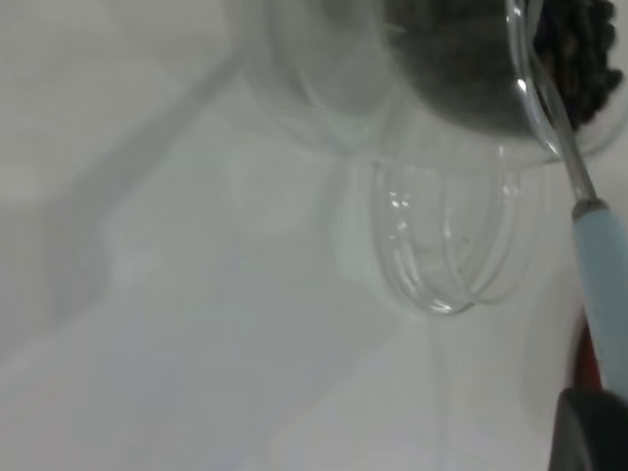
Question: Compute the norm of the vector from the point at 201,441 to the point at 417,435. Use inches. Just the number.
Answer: 5

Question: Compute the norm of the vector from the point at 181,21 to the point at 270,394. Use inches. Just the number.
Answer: 4

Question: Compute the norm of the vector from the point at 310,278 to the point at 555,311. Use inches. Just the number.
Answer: 7

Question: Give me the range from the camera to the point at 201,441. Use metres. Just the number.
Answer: 0.23

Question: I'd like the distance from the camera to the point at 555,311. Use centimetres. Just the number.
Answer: 40

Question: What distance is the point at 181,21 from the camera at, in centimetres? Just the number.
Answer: 21

